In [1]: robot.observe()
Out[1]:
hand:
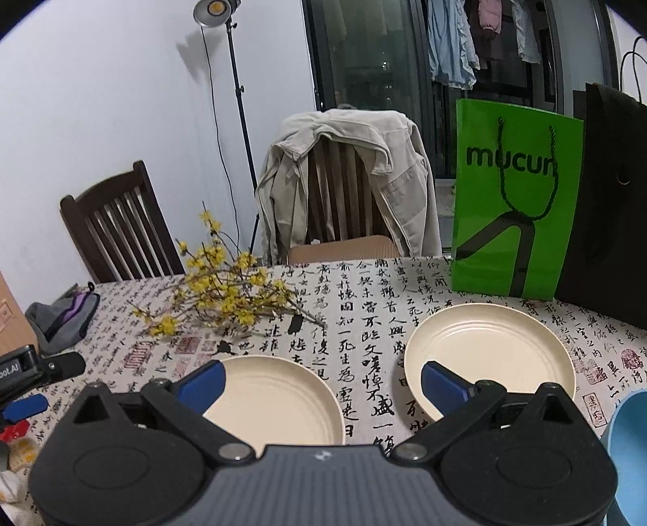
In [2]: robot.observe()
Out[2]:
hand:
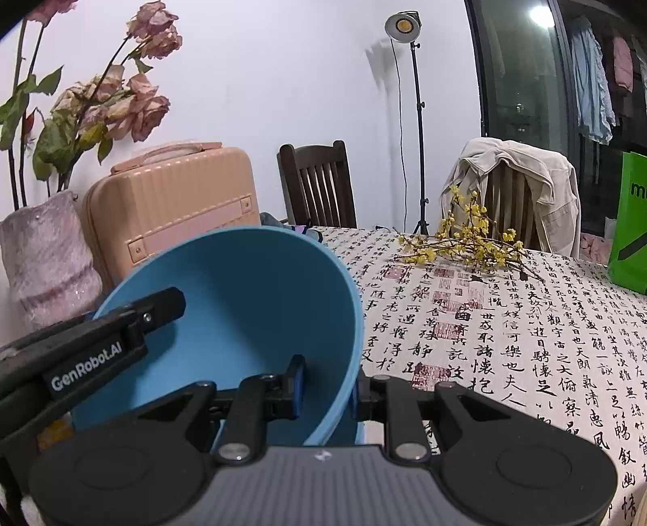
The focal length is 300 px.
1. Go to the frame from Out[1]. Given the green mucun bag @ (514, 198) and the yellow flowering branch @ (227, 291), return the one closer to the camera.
Pretty sure it's the green mucun bag.
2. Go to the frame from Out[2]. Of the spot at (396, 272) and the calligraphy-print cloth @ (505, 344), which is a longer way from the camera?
That would be the spot at (396, 272).
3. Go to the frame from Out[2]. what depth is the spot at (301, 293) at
The spot at (301, 293) sits about 15.3 centimetres away.
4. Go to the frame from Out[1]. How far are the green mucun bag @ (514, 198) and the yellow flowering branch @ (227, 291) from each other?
~41.7 centimetres
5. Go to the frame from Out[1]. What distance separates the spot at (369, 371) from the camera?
I'd say 33.2 centimetres.
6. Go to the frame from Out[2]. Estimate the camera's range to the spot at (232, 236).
16.1 centimetres from the camera.
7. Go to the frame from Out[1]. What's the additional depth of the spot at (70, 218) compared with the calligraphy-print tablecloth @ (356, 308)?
17.0 centimetres.
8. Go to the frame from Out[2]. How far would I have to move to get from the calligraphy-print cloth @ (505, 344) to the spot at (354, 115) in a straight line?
It's about 135.9 centimetres.
